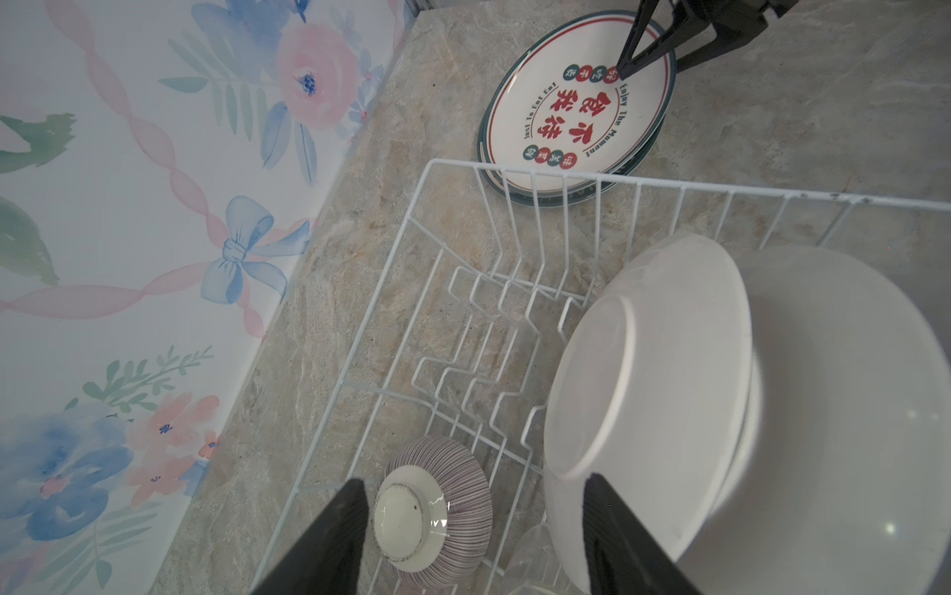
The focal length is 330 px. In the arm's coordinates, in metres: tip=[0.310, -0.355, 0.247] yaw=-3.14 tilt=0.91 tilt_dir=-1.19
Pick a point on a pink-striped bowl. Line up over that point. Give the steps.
Pink-striped bowl: at (452, 495)
Where the gripper would land: (552, 466)
Error right in the image ≈ -0.090 m
Error up in the image ≈ -0.024 m
Image right, in the arm's axes = (cos(yaw), sin(yaw)) = (cos(-3.14), sin(-3.14)) = (-1.000, -0.002)
Image up, in the arm's axes = (-sin(yaw), cos(yaw)) = (0.002, -1.000)
Move = error right × image right + error up × image up = -0.090 × (-1.000, -0.002) + (-0.024) × (0.002, -1.000) = (0.090, 0.024) m
Goal = tip + move = (0.310, -0.355) + (0.090, 0.024) = (0.400, -0.331) m
Length of the move = √(0.090² + 0.024²) = 0.093 m
Already lined up (within 0.02 m)? 0.093 ≥ 0.02, so no
